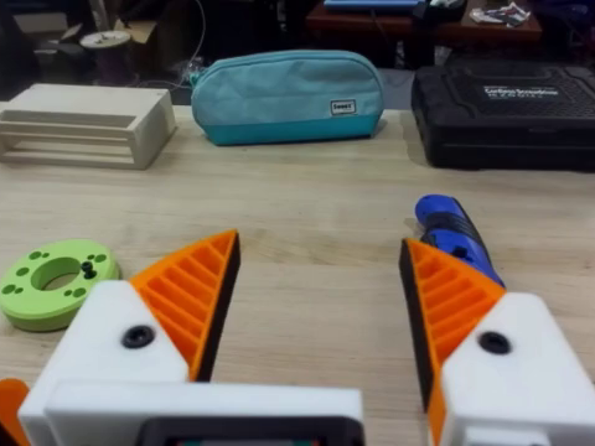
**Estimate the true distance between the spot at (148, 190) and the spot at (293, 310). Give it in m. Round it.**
0.23 m

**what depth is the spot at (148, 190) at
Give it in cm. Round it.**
50 cm

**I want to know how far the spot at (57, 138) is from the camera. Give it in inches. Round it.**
21 in

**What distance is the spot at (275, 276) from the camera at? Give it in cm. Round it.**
40 cm

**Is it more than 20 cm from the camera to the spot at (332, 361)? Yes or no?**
Yes

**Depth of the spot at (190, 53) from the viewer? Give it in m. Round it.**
3.16 m

